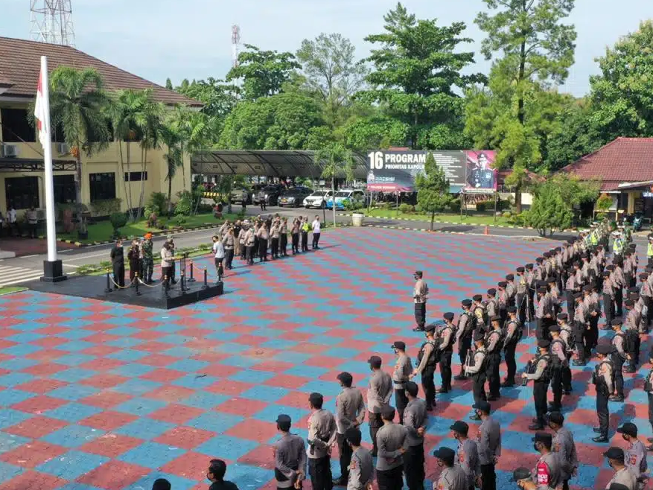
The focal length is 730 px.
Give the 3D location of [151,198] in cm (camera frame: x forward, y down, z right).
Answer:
(3781, -241, -907)

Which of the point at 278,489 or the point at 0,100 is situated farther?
the point at 0,100

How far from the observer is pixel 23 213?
33.7 metres

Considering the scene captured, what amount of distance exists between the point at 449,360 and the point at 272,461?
12.9ft

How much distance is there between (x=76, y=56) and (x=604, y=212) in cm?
3025

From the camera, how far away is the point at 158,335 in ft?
53.9

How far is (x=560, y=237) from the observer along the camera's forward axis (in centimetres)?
3454

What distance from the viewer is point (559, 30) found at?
1743 inches

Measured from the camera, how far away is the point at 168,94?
43014 mm

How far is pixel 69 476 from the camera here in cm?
959

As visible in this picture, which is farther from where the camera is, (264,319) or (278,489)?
(264,319)

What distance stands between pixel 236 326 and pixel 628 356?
8.70 metres

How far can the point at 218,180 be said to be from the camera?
55.3 m

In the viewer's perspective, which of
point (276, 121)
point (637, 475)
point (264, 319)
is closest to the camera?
point (637, 475)

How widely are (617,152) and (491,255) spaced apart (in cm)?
1820

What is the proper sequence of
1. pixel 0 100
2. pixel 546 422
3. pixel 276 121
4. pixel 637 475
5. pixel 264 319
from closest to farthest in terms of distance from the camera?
1. pixel 637 475
2. pixel 546 422
3. pixel 264 319
4. pixel 0 100
5. pixel 276 121

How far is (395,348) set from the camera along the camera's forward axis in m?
10.8

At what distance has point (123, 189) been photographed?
129 ft

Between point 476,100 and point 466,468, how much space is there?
127 feet

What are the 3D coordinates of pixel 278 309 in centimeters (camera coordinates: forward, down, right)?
(1898, 168, -124)

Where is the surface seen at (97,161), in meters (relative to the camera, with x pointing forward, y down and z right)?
(37.41, -4.30, -11.76)

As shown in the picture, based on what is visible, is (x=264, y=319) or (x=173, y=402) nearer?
(x=173, y=402)

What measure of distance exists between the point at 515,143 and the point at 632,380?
91.7 feet
